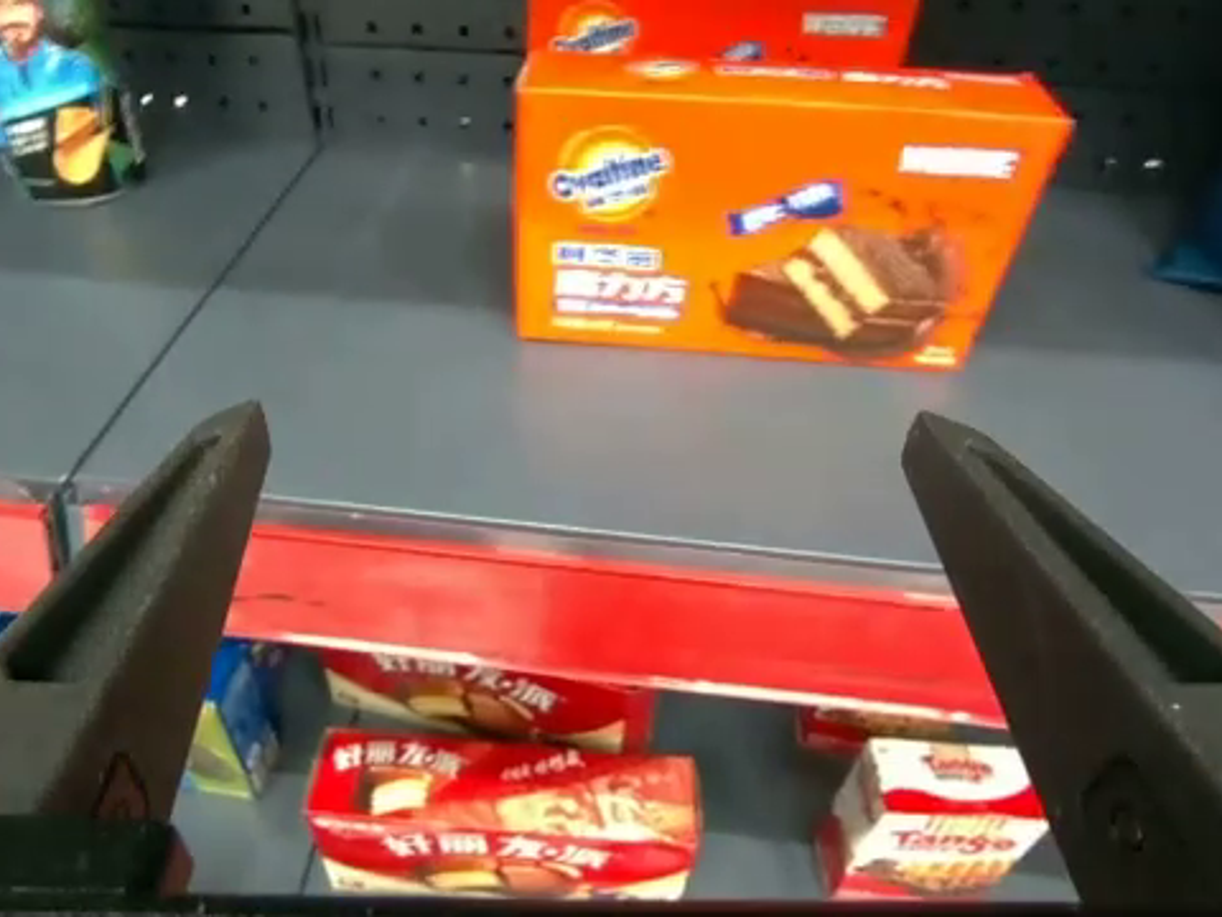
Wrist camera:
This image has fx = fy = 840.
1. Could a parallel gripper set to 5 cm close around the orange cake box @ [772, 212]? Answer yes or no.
no
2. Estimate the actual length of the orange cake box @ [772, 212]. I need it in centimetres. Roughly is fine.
17
